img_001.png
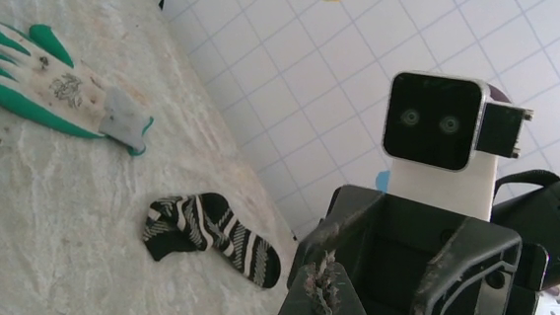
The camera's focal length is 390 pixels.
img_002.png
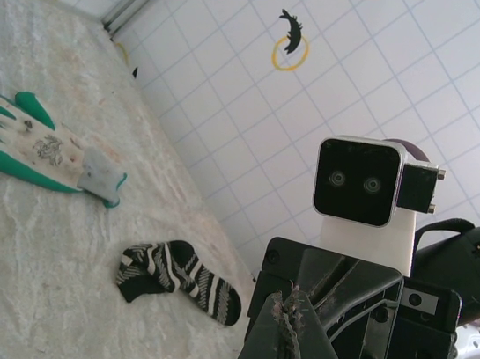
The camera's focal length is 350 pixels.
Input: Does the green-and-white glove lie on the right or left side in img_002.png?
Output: Left.
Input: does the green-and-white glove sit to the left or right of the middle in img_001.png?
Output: Left.
